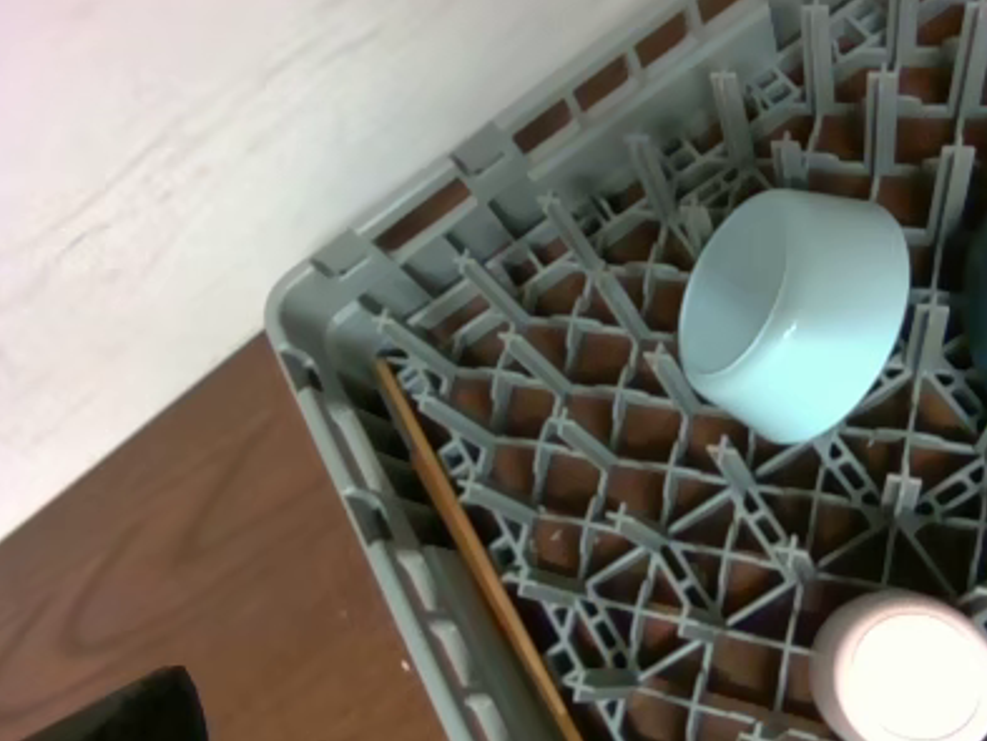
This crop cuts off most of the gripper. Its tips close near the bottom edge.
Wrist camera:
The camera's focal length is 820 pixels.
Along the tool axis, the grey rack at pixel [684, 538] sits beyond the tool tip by 29.3 cm.
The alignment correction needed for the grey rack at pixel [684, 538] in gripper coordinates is 5.2 cm to the right and 15.4 cm down.
